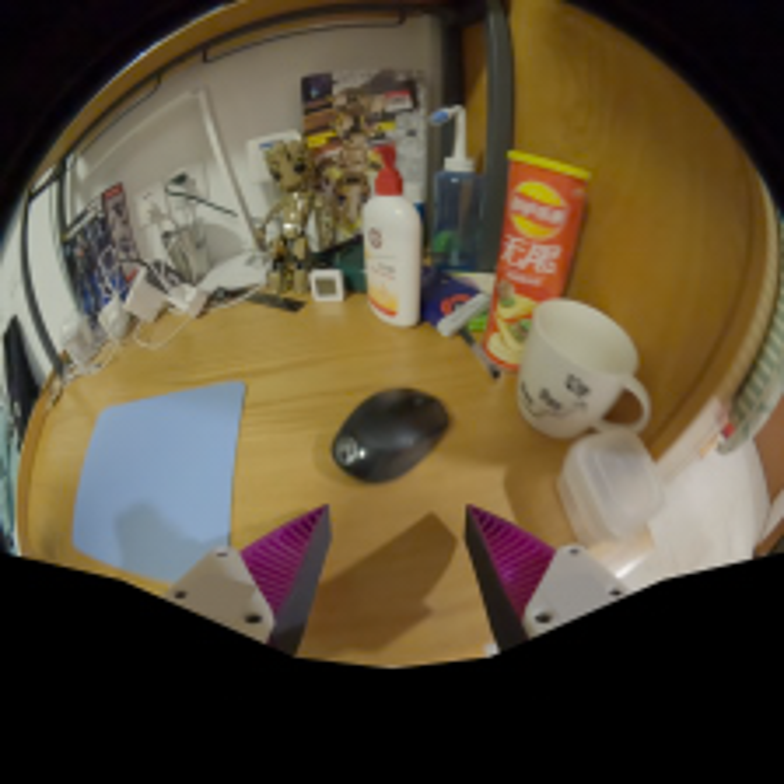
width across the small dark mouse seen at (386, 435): 2.2 inches
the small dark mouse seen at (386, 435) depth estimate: 8.5 inches
